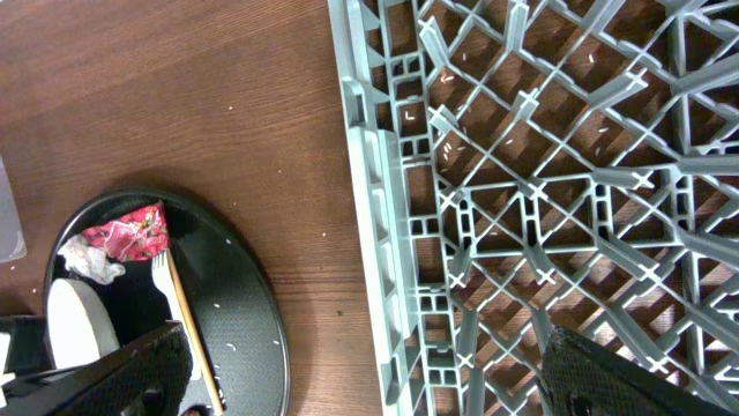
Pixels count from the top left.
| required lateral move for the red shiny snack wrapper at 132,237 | left |
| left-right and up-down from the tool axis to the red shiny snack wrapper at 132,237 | left: 0.266 meters; down: 0.134 meters |
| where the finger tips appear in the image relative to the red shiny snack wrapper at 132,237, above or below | below |
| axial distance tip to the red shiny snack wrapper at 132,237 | 0.293 meters |
